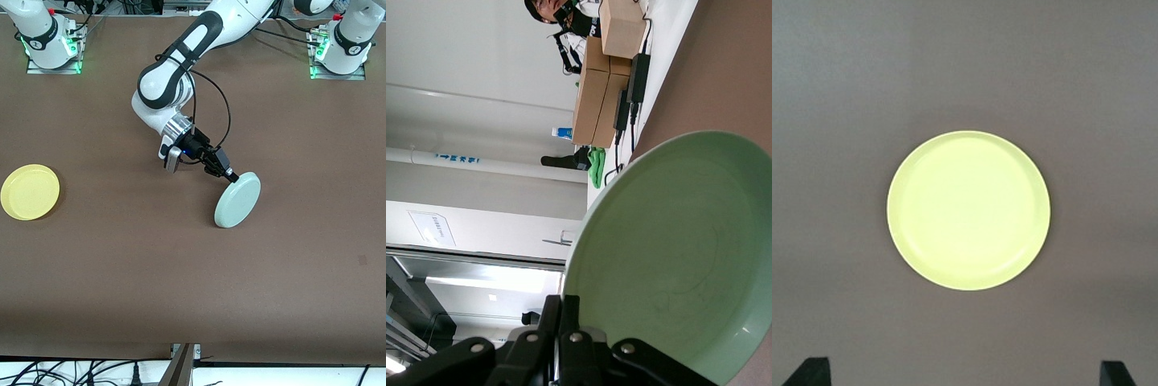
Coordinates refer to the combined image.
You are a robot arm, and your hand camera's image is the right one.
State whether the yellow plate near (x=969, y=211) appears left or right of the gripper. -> left
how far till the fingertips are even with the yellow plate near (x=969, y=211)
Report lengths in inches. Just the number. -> 14.5
